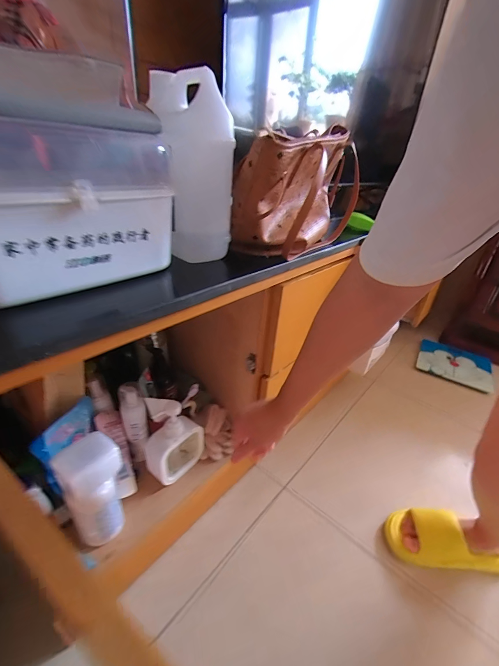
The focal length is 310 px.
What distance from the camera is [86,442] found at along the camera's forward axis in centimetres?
48.3

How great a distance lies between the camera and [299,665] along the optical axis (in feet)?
1.753

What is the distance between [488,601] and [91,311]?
0.906m

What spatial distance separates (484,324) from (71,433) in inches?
61.03

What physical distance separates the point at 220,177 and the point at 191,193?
52 millimetres

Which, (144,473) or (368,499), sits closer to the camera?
(144,473)

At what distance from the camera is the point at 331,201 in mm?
686

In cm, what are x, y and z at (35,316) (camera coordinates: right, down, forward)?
(-22.1, -1.7, 33.1)

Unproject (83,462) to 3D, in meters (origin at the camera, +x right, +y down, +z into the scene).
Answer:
(-0.242, 0.189, 0.460)

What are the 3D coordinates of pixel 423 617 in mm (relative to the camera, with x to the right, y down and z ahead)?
(346, 563, 595)

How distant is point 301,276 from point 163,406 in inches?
14.31

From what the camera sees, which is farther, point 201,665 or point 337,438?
point 337,438

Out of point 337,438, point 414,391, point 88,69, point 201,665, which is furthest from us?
point 414,391

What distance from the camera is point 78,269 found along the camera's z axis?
34.5 centimetres

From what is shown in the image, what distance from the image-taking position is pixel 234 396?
72.7cm

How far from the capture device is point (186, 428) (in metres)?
0.620

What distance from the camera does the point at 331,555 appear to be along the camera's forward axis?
2.220 feet

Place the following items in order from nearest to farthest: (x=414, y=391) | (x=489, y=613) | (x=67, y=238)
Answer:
1. (x=67, y=238)
2. (x=489, y=613)
3. (x=414, y=391)

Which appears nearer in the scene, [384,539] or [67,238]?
[67,238]

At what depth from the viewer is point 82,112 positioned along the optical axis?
0.309m

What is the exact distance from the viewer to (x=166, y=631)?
0.535 meters

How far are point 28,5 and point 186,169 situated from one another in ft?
1.164

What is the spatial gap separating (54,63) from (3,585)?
28.89 inches
